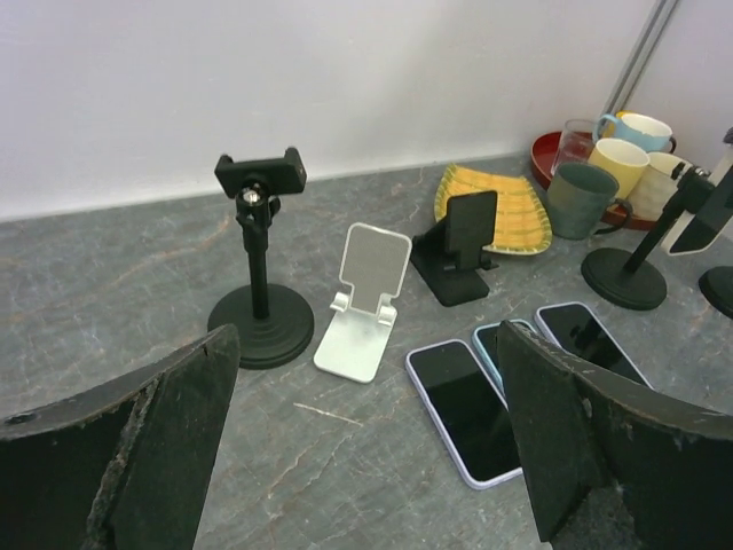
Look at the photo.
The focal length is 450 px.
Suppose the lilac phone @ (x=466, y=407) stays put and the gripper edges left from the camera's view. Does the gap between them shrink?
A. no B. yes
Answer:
A.
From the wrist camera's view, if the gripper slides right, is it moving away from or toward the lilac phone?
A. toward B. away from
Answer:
A.
